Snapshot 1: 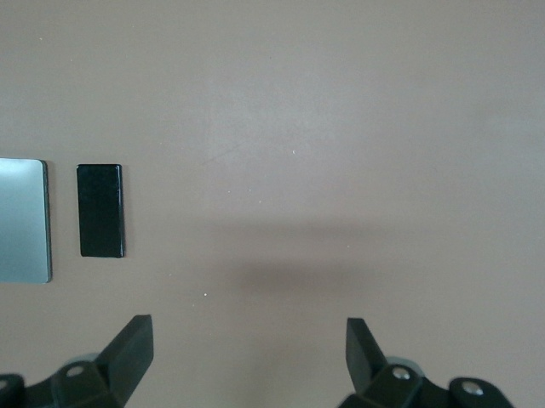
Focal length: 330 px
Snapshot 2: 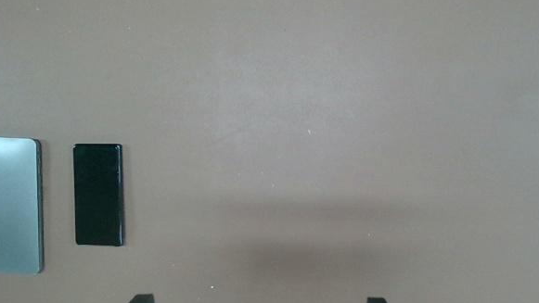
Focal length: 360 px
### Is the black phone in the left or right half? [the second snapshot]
left

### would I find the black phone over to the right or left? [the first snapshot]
left

